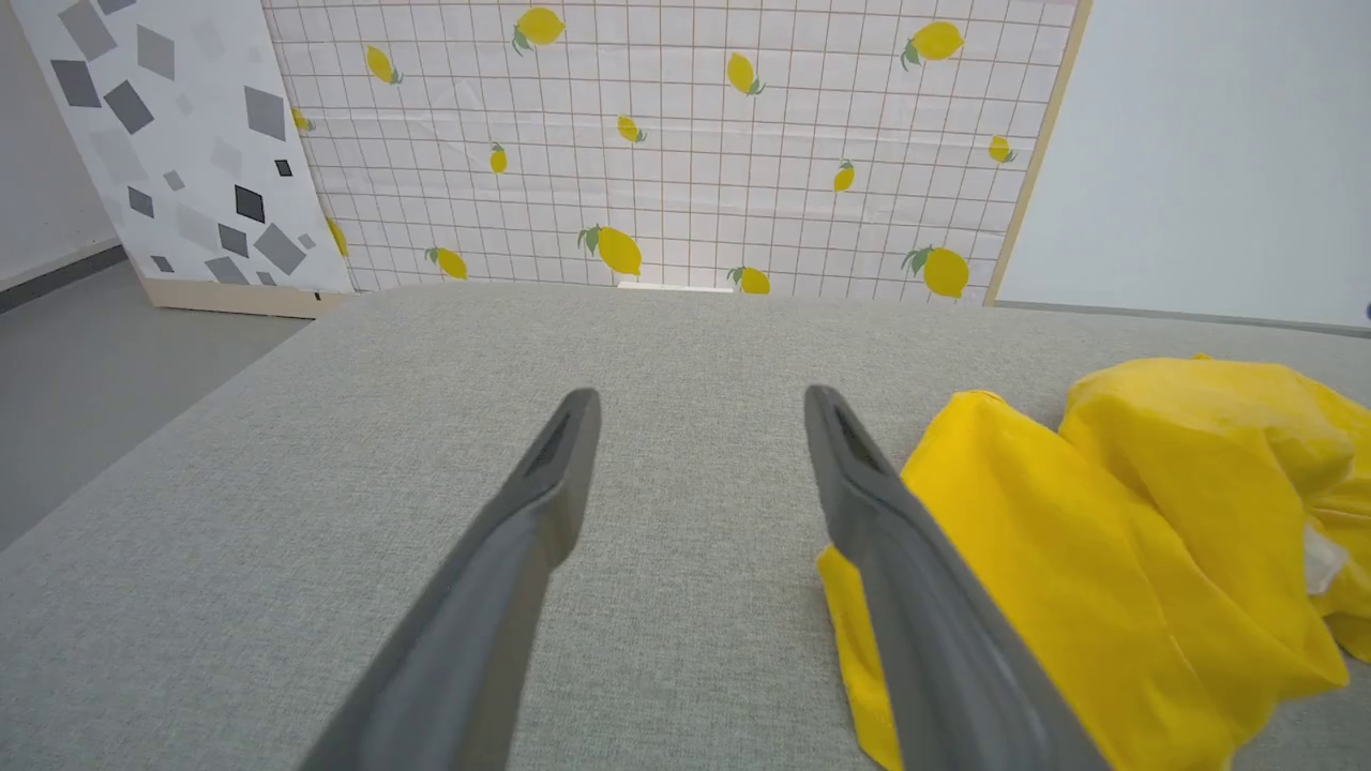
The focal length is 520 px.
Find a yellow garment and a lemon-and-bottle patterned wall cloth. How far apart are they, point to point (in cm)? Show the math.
Yellow garment: at (1126, 520), depth ≈ 17.8 cm
Lemon-and-bottle patterned wall cloth: at (773, 148), depth ≈ 84.8 cm
Gap across the image ≈ 41.0 cm
Depth gap = 84.8 - 17.8 = 67.0 cm
Distance = √(gap across the image² + depth gap²) = √(41.0² + 67.0²) = 78.5 cm
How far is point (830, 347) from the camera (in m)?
0.366
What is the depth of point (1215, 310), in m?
1.086
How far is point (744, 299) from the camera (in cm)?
45.2
